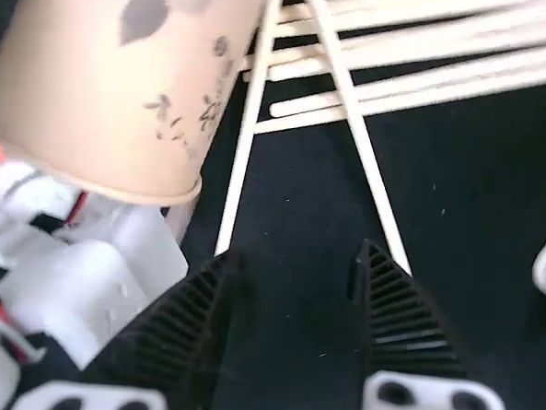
Prompt: Out of the point at (313, 17) and the point at (380, 242), which is closer in?
Response: point at (313, 17)

Prompt: Which of the point at (447, 397) and the point at (447, 117) is the camera farther from?
Response: point at (447, 117)

Prompt: How far from the camera would you say the point at (428, 24) is? Answer in centimetres. No need to be exact. Leave out the unit.
Response: 16

Prompt: I want to know how far the point at (399, 64) is from the camera. Answer in centimetres. No need to be exact. Leave out the unit.
Response: 17

Prompt: From where this photo was taken, how far away is the point at (373, 187)? Answer in centimetres. No need to be exact. Leave out the unit.
Response: 19

